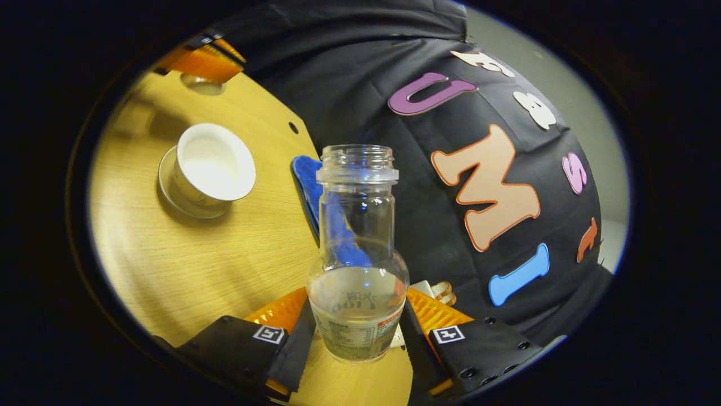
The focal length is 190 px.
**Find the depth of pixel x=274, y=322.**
It's roughly 7.6 cm from the lens.

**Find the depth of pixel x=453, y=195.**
It's roughly 50.7 cm from the lens.

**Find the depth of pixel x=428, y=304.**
It's roughly 10.2 cm from the lens.

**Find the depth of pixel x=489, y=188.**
It's roughly 46.7 cm from the lens.

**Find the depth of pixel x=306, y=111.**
It's roughly 71.0 cm from the lens.

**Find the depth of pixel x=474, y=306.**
It's roughly 44.9 cm from the lens.

